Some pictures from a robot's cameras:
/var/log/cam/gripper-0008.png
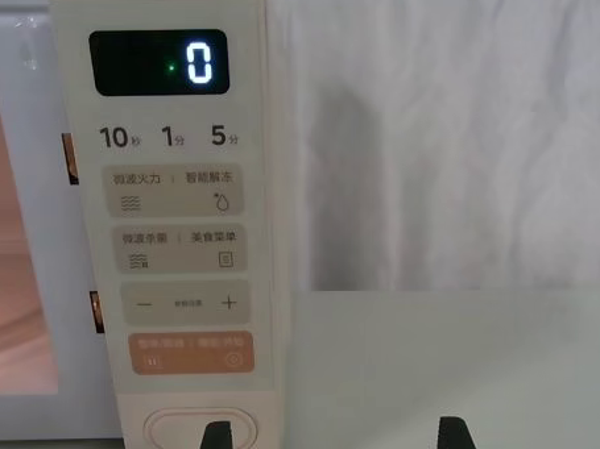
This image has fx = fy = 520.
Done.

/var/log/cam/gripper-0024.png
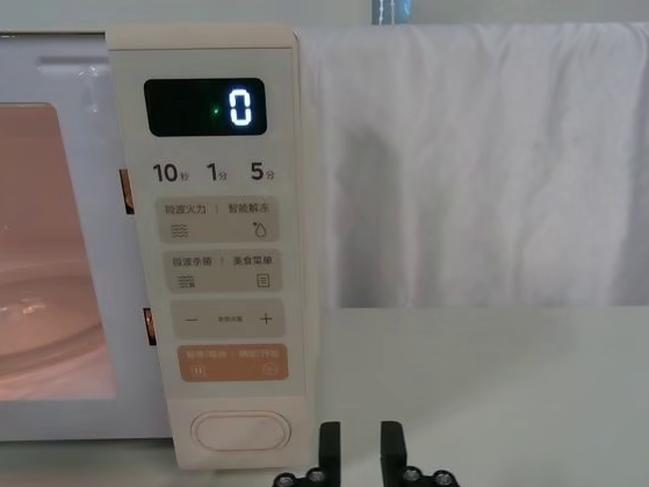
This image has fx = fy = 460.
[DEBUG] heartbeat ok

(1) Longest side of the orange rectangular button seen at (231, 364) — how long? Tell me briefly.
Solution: It's about 5.9 cm long.
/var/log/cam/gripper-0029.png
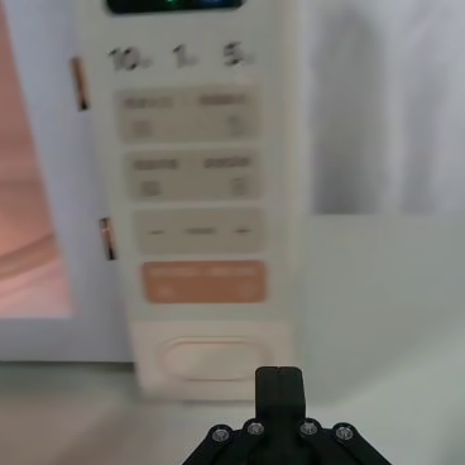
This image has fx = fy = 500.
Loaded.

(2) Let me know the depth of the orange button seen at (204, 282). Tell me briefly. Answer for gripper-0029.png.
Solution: I'd say 23.4 cm.
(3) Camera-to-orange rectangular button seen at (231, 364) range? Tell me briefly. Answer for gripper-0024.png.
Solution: Around 24.9 cm.
